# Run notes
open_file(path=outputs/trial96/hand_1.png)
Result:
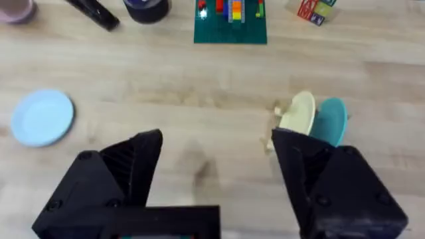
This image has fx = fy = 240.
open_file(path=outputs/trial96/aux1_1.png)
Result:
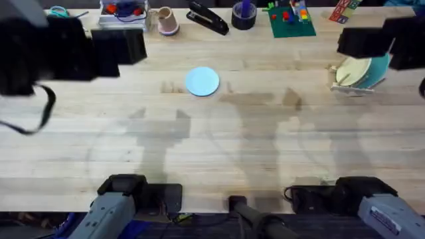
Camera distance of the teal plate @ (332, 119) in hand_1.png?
I'd say 394 mm.

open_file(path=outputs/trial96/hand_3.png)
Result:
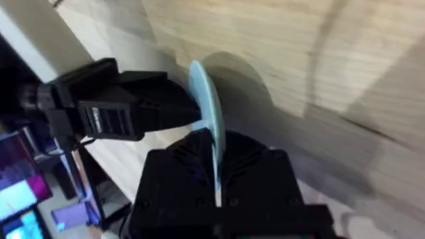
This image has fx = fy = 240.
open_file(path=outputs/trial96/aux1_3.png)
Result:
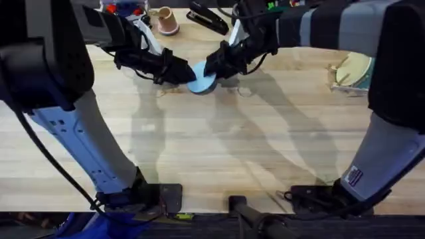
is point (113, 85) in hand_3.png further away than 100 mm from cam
Yes.

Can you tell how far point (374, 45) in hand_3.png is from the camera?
It's roughly 127 mm from the lens.

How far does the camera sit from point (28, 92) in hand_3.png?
Looks like 232 mm.

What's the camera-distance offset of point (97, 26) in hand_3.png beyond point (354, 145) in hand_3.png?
214 mm more distance.

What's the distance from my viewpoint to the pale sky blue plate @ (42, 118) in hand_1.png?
Its depth is about 469 mm.

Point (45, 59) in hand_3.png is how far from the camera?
It's 210 mm away.

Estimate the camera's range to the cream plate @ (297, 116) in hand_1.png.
The camera is 409 mm from the cream plate @ (297, 116) in hand_1.png.

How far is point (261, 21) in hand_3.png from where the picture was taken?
Maybe 170 mm.

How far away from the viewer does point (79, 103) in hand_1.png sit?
I'd say 483 mm.

